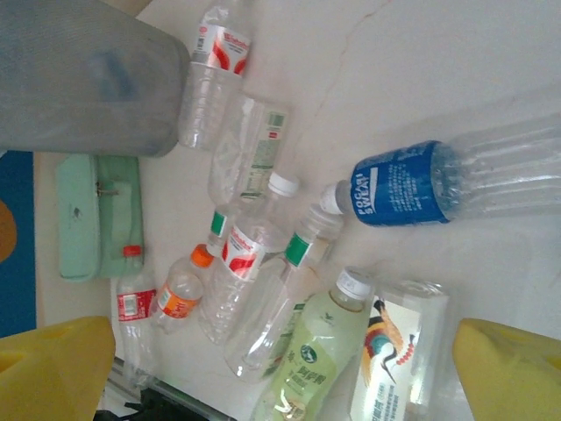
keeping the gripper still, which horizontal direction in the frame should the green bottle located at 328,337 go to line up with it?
left

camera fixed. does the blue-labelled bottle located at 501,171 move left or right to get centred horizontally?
left

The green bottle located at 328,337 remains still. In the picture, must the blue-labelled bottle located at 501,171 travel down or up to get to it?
down

